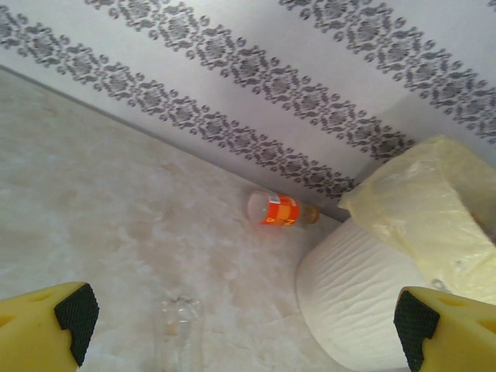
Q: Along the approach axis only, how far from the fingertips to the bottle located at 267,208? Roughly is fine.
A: ~39 centimetres
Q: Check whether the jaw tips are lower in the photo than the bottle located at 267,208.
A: Yes
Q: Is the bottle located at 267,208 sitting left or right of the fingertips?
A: Right
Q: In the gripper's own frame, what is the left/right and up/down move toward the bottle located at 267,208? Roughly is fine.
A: 4 centimetres to the right and 19 centimetres down
